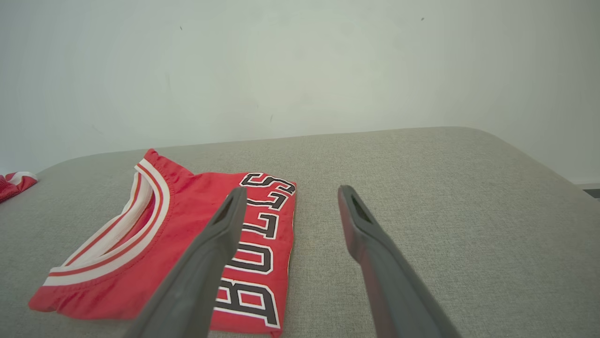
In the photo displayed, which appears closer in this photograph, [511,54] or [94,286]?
[94,286]

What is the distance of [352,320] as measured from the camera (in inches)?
6.94

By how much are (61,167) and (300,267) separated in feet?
2.016

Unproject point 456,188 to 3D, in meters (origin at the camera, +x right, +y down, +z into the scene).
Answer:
(0.193, 0.005, 0.281)

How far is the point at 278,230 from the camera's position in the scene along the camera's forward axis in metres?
0.222

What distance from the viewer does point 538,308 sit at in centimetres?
16.5

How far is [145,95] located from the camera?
643 millimetres

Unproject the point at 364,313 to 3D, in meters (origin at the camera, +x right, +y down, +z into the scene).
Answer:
(0.051, 0.102, 0.179)

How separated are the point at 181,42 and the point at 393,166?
1.954 ft

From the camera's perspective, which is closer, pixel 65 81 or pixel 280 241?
pixel 280 241

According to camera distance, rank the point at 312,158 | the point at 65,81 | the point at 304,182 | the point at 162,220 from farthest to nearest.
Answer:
the point at 65,81 → the point at 312,158 → the point at 304,182 → the point at 162,220

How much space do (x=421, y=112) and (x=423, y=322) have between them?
66.8cm

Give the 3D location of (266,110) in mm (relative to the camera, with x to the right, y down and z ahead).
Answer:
(-97, -207, 639)

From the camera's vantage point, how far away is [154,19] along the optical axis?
0.545 m

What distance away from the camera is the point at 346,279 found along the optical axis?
0.202 meters

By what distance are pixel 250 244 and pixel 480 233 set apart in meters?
0.226

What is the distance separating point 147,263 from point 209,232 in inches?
6.63

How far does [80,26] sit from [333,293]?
2.857ft

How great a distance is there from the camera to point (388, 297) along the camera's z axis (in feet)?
0.203

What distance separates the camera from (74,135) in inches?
28.68

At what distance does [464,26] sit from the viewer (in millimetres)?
503

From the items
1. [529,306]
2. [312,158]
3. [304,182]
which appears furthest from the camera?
[312,158]

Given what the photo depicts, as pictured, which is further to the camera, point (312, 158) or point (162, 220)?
point (312, 158)
